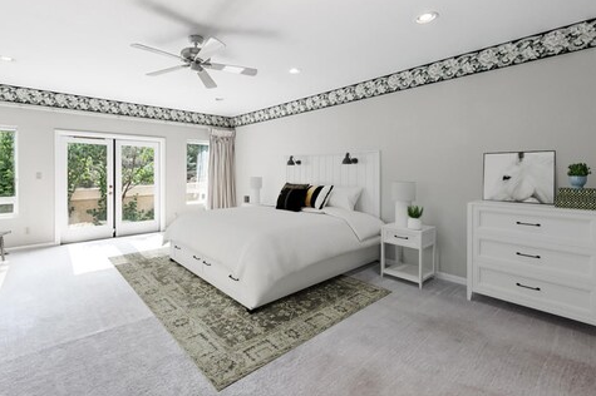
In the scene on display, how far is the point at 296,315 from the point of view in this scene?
275cm

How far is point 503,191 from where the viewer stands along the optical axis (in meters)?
3.33

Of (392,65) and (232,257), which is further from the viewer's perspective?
(392,65)

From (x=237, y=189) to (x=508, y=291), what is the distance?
4988 millimetres

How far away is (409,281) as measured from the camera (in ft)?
12.2

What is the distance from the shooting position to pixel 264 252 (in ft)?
8.90

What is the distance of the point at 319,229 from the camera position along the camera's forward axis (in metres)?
3.35

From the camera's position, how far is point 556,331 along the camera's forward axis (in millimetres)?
2783

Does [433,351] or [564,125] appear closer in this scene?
[433,351]

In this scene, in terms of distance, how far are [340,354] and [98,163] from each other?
500 centimetres

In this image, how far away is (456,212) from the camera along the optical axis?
3703mm

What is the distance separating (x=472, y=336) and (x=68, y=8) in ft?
13.3

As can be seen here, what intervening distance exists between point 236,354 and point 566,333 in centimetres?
257

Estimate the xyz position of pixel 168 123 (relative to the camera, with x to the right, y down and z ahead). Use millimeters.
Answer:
(-2648, -1517, 5567)

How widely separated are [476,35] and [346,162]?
2.12 metres

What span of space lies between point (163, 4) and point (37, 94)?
366 cm

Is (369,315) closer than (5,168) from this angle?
Yes

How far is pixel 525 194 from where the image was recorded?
3.24 m

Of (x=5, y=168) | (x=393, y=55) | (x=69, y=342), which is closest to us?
(x=69, y=342)

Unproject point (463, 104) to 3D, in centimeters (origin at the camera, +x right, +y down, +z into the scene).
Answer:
(180, -107, 353)

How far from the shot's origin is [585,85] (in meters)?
2.92

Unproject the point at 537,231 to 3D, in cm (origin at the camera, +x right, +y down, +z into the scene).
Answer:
(199, 26, 288)

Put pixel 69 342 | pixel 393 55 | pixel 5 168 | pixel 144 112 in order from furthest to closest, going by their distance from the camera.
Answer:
pixel 144 112 → pixel 5 168 → pixel 393 55 → pixel 69 342
